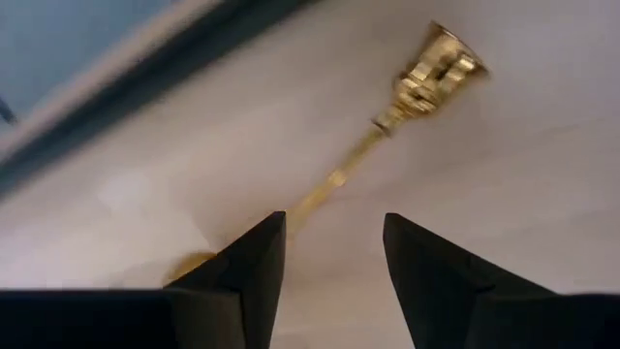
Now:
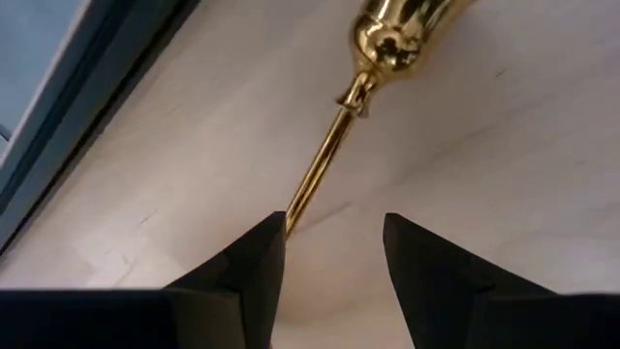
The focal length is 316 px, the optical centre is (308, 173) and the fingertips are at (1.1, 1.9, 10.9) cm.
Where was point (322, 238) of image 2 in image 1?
[328, 218]
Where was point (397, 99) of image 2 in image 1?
[418, 130]
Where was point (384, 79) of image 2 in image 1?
[411, 116]
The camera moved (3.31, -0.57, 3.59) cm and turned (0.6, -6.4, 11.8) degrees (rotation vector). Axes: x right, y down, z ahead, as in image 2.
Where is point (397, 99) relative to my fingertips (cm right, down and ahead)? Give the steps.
Same point in image 1: (418, 130)
Lens distortion: small
Without the rotation = (418, 130) rotated by (-0.6, 6.4, -11.8) degrees = (447, 105)
Disparity in x = 447 - 397 = 50 px
Pixels from centre = 447 - 308 = 139 px
Depth = (focal length * move right - pixels from centre * move ahead) / disparity = (316 * 3.31 - 139 * 3.59) / 50 = (1045.96 - 499.01) / 50 = 546.95 / 50 = 10.9 cm
Right of the camera = (x - centre x) * depth / focal length = (397 - 308) * 10.9 / 316 = 3.1 cm
Down from the camera = (y - centre y) * depth / focal length = (99 - 173) * 10.9 / 316 = -2.6 cm
From the fingertips = (right, down, depth) - fingertips = (3.1, -2.6, 10.9) - (1.1, 1.9, 10.9) = (2.0, -4.5, 0.0) cm
Would closing now pinch that exact spot? no
